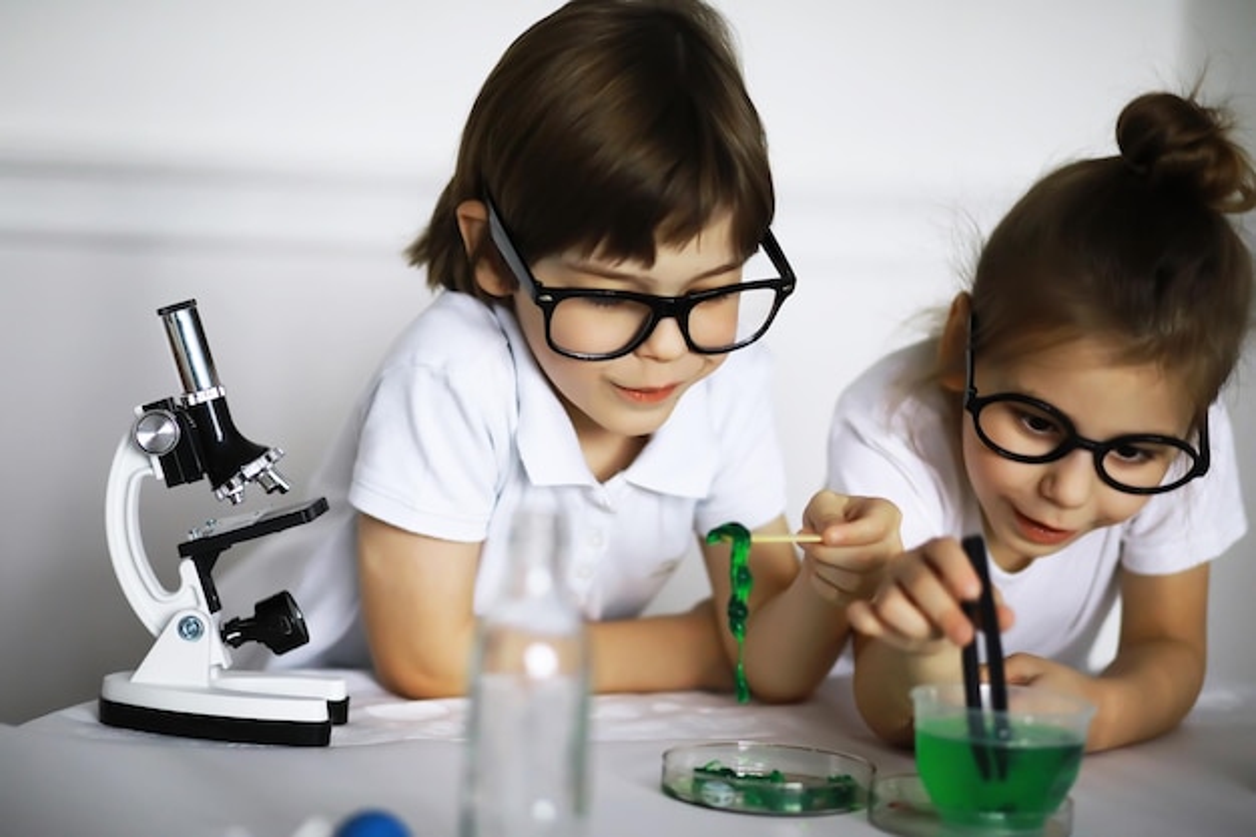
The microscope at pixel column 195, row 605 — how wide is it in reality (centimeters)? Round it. ~11 centimeters
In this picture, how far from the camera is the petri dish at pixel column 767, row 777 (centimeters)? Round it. ~115 centimeters
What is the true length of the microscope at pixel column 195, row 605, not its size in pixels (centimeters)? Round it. ~22 centimeters
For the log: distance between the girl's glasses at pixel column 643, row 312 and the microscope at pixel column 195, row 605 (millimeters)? ~270 millimeters
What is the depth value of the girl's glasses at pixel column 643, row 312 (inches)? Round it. ~50 inches
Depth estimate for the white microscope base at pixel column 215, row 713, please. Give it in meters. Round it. ~1.22 meters
